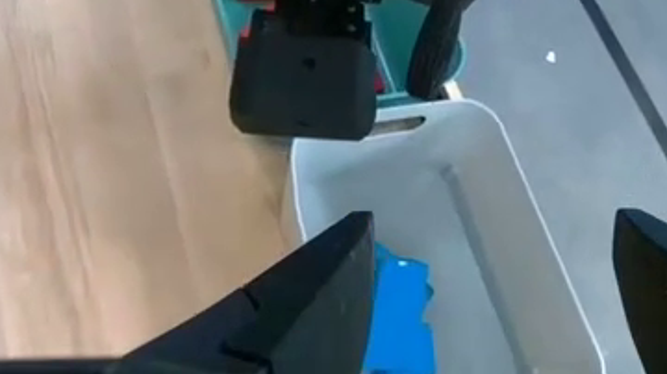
<question>So how far away from us is the point at (80, 141) in this picture?</question>
<answer>About 39.4 centimeters.</answer>
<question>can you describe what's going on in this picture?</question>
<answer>a robot gripper's dark jaws are hovering over a pale rectangular bin with a bright blue item in it. the bin sits beside a light wood surface, with a teal container just behind it. some other black gear is sticking into view at the top.</answer>
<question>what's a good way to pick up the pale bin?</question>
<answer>grab it by the slot cut into its end wall, and keep it level so what's inside doesn't slide around.</answer>
<question>What depth would a depth sensor at the camera report for the point at (115, 106)?</question>
<answer>About 40.8 centimeters.</answer>
<question>Say which is nearer to the lens: the white bin at (536, 261) or the point at (540, 97).</question>
<answer>The white bin at (536, 261).</answer>
<question>Measure how far the white bin at (536, 261) and the point at (163, 195) are from each other.</question>
<answer>About 23.2 centimeters.</answer>
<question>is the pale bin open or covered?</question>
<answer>it's open at the top, with no lid on it.</answer>
